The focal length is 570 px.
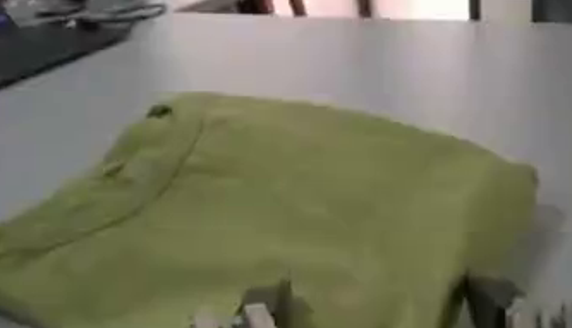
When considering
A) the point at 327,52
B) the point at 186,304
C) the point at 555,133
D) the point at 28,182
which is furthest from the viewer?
the point at 327,52

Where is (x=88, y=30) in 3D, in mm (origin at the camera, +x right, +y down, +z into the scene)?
(-275, -189, 855)

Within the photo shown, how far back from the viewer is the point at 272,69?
0.585 m

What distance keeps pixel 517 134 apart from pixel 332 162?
14.5cm

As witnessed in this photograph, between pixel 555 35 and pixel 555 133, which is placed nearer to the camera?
pixel 555 133

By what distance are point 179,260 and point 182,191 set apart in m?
0.053

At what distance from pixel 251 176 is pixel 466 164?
4.52 inches

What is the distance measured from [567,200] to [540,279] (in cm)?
6.9

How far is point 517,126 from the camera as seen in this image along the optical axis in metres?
0.377

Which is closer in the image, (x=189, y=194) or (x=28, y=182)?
(x=189, y=194)

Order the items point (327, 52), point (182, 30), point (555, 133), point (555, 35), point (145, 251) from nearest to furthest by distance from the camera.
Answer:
point (145, 251)
point (555, 133)
point (555, 35)
point (327, 52)
point (182, 30)

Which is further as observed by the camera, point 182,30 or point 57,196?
point 182,30

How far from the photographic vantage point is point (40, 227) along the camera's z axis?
311 millimetres

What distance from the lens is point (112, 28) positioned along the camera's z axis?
844mm

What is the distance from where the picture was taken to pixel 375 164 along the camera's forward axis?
29.9 centimetres

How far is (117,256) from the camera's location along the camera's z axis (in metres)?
0.281

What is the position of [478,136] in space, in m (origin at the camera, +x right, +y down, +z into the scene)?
(0.131, -0.019, 0.375)

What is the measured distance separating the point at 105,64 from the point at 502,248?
0.584 metres

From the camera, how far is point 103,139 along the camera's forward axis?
492 mm

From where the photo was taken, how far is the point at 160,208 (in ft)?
1.007

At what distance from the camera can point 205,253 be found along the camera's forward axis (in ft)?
0.899

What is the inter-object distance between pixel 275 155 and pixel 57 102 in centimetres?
37.1

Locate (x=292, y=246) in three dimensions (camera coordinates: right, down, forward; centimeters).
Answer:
(0.4, 3.9, 26.8)
